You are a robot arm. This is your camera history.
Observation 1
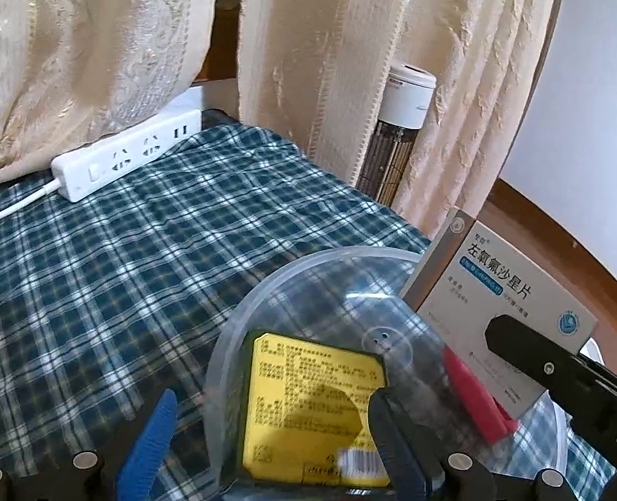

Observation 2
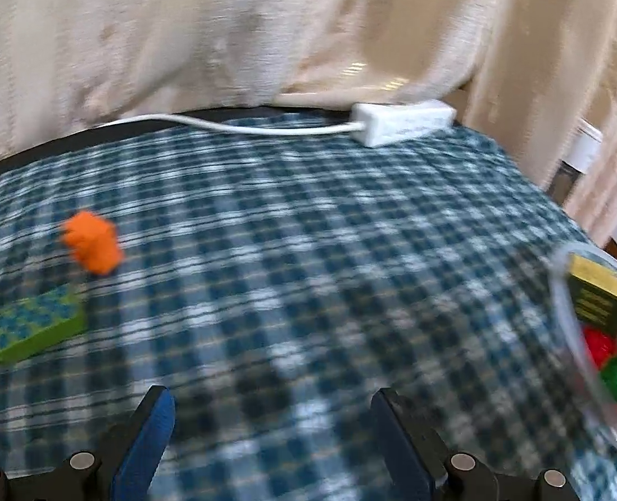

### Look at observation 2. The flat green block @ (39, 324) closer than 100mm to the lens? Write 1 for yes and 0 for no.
0

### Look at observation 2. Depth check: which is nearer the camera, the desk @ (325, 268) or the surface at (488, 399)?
surface at (488, 399)

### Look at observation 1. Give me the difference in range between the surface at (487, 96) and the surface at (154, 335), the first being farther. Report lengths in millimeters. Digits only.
742

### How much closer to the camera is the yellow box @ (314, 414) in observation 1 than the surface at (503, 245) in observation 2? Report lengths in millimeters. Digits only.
165

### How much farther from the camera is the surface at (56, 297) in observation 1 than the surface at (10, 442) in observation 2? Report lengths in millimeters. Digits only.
99

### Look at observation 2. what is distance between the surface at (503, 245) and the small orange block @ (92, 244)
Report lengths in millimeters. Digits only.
326

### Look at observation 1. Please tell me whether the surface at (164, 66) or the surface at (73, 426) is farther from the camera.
surface at (164, 66)

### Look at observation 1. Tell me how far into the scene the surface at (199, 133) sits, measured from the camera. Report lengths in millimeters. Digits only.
389

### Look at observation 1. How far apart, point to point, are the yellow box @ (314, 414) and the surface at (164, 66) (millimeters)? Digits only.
321

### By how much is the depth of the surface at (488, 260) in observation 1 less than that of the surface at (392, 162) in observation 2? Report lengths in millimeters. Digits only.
197

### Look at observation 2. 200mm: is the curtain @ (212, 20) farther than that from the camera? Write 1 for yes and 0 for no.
1

